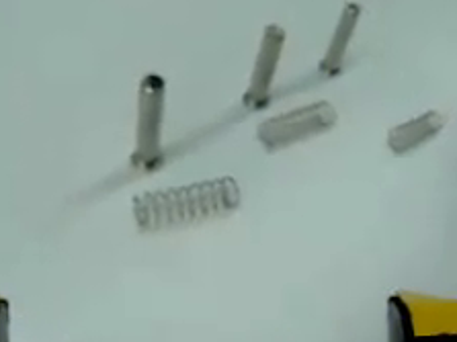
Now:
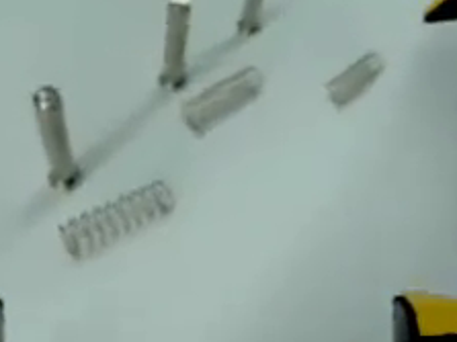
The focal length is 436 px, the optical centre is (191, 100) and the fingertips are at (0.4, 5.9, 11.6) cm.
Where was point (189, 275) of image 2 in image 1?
[239, 264]
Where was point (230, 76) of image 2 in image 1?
[306, 107]
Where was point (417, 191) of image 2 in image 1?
[451, 236]
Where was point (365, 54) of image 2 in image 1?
[428, 112]
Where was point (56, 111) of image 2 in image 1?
[156, 98]
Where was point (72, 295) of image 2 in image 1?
[133, 263]
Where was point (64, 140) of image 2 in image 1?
[156, 125]
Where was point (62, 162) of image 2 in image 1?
[148, 145]
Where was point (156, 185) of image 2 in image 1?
[226, 180]
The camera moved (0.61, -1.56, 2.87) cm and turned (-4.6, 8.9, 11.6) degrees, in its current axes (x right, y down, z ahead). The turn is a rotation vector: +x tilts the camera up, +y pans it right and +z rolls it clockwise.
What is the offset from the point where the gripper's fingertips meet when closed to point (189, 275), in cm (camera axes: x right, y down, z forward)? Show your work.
Match in image 1: (239, 264)
Lens distortion: large, but it mostly cancels out here
Corrected for the turn = (239, 264) rotated by (4.6, -8.9, -11.6) degrees = (199, 218)
Parallax in y = 218 - 275 = -57 px
Pixels from centre = 218 - 100 = 118 px
Depth = (focal length * move down - pixels from centre * move ahead) / parallax = (436 * (-1.56) - 118 * 2.87) / (-57) = (-680.16 - 338.66) / (-57) = -1018.82 / (-57) = 17.9 cm
Right of the camera ≈ -0.1 cm
Down from the camera ≈ 7.7 cm
Offset = (right, down, depth) - fingertips = (-0.1, 7.7, 17.9) - (0.4, 5.9, 11.6) = (-0.5, 1.8, 6.3) cm
Between the fingers? no
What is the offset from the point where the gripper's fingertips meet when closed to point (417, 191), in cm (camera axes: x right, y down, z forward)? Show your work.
Match in image 1: (451, 236)
Lens distortion: too large to triangulate
Depth by eye ≈ 21.7 cm
Right of the camera ≈ 12.6 cm
Down from the camera ≈ 5.1 cm
Offset = (right, down, depth) - fingertips = (12.6, 5.1, 21.7) - (0.4, 5.9, 11.6) = (12.2, -0.8, 10.1) cm
Between the fingers? no
